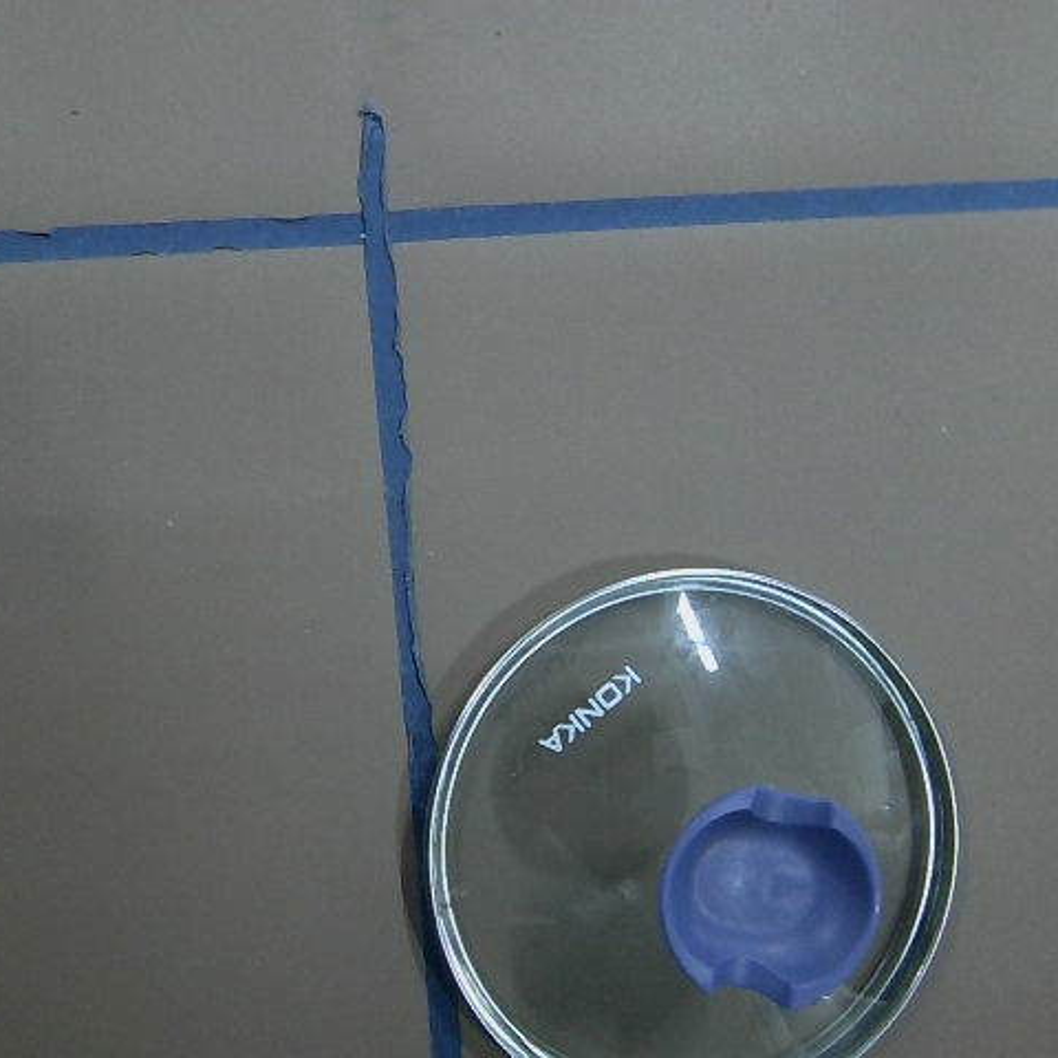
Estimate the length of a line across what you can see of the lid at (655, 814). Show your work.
Real span ≈ 16.8 cm
Endpoints: (430, 814), (953, 814)
Span in the image = 953 - 430 = 523 px
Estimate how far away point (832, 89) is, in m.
0.336
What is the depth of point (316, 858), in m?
0.314
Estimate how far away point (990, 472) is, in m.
0.341
